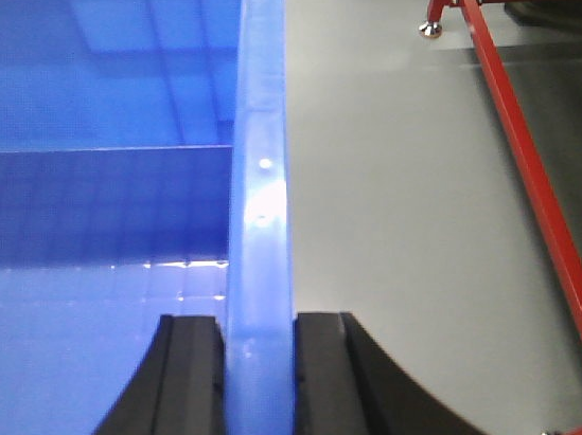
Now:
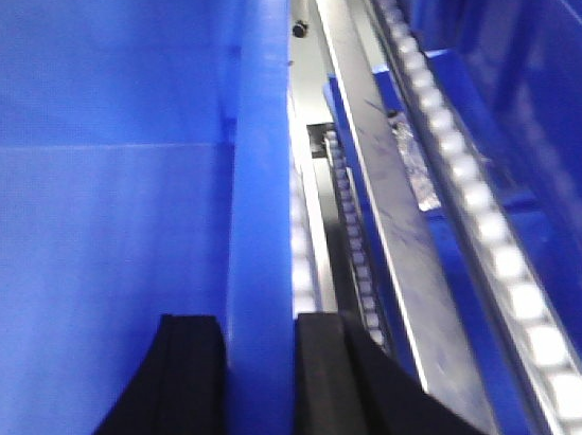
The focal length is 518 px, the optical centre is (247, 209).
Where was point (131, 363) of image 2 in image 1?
hidden
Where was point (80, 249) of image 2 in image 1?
[83, 273]
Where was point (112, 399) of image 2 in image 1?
hidden
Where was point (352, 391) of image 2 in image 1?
on the gripper
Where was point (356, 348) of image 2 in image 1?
on the gripper
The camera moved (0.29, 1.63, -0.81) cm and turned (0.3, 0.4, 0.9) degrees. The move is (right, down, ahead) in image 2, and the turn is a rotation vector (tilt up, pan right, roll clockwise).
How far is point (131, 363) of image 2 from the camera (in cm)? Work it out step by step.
Same point in image 1: hidden, so can't triangulate
Depth by eye ≈ 30.5 cm
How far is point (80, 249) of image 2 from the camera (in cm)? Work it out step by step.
Same point in image 1: (83, 273)
Lens distortion: small
Without the rotation = (83, 273) rotated by (-0.3, -0.4, -0.9) degrees = (80, 279)
Shift in y = 279 − 249 = 30 px
Pixels from centre = 279 − 209 = 70 px
Depth = (focal length × move down − pixels from centre × move ahead) ÷ shift = (518 × 1.63 − 70 × (-0.81)) ÷ 30 = (844.34 − (-56.7)) ÷ 30 = 901.04 ÷ 30 = 30.0 cm
